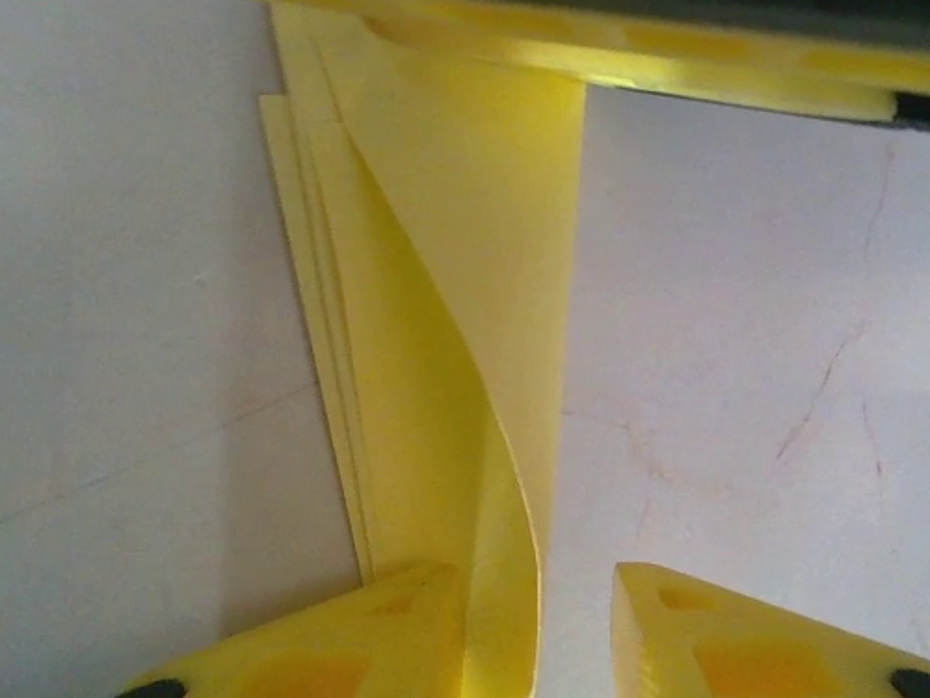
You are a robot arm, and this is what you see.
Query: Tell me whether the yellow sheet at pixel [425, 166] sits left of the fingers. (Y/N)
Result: Y
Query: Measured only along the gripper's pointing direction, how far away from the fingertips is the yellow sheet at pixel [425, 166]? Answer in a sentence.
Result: Counting only the direction the gripper points, the yellow sheet at pixel [425, 166] is ahead of the jaw tips by 2.2 centimetres.
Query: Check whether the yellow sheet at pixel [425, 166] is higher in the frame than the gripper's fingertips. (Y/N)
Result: Y.
